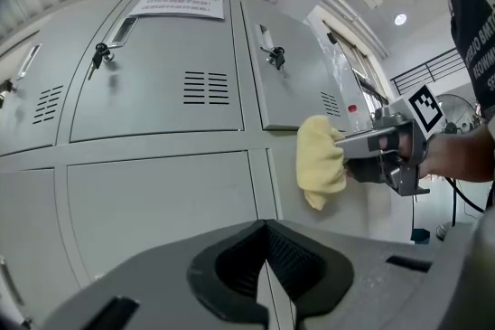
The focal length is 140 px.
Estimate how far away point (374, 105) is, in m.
2.625
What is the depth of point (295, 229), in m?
0.093
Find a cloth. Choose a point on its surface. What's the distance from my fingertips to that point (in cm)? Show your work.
Where the fingertips would meet: pixel (271, 216), depth: about 11.0 cm
Cloth: pixel (320, 160), depth: about 16.2 cm
Forward = object depth - fingertip depth = 16.2 - 11.0 = 5.2 cm
Right of the fingertips: about 6.4 cm
Down from the fingertips: about -4.5 cm
Distance = sqrt(forward^2 + right^2 + down^2) = sqrt(5.2^2 + 6.4^2 + (-4.5)^2) = 9.4 cm
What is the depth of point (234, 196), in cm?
17.8
